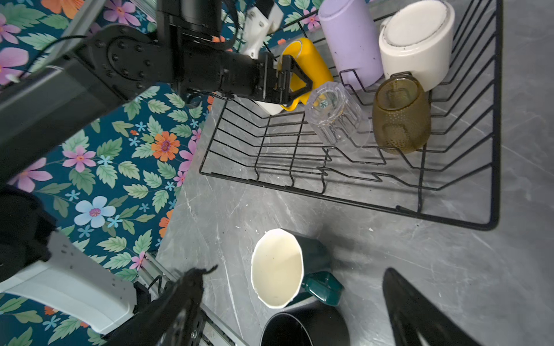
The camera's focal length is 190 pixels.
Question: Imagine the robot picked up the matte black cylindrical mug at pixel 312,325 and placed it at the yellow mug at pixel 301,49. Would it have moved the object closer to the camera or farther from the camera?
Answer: farther

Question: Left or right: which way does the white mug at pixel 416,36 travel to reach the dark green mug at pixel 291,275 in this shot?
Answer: left

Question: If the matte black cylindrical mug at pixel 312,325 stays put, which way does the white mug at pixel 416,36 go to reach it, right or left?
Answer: left

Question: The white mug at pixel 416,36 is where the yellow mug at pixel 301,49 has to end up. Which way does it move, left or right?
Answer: right

